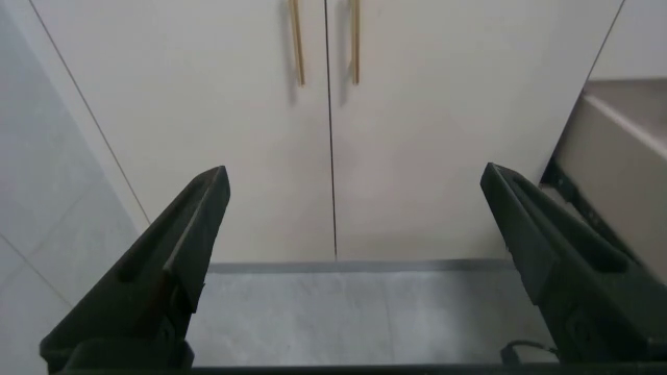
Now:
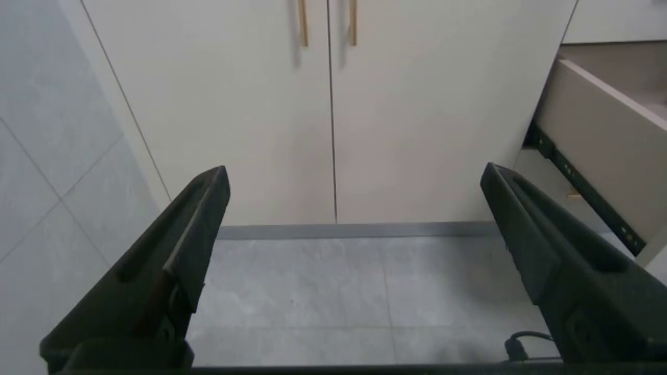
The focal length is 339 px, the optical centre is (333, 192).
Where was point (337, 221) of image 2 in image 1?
[337, 258]
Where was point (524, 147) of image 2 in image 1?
[543, 183]
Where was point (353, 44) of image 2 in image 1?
[356, 82]
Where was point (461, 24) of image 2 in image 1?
[476, 59]
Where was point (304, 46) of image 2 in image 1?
[301, 84]
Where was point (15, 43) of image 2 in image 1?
out of view
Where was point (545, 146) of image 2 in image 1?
[566, 188]
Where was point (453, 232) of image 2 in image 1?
[460, 267]
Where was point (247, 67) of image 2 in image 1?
[237, 104]
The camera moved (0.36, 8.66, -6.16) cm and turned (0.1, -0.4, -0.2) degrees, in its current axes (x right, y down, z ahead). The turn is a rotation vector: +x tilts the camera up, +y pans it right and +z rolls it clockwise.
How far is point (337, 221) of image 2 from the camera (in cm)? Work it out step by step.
In image 1: (337, 258)
Lens distortion: small
Without the rotation = (337, 258) rotated by (-0.1, 0.4, 0.2) degrees = (339, 259)
Disparity in y = 259 − 221 = 38 px
Pixels from centre = 259 − 192 = 67 px
Depth = (focal length × move down − pixels from centre × move ahead) ÷ disparity = (339 × 8.66 − 67 × (-6.16)) ÷ 38 = (2935.74 − (-412.72)) ÷ 38 = 3348.46 ÷ 38 = 88.1 cm
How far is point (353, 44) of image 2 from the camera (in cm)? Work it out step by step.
In image 1: (356, 82)
Lens distortion: small
Without the rotation = (356, 82) rotated by (-0.1, 0.4, 0.2) degrees = (359, 83)
Disparity in y = 83 − 44 = 39 px
Pixels from centre = 83 − 192 = -109 px
Depth = (focal length × move down − pixels from centre × move ahead) ÷ disparity = (339 × 8.66 − (-109) × (-6.16)) ÷ 39 = (2935.74 − 671.44) ÷ 39 = 2264.3 ÷ 39 = 58.1 cm
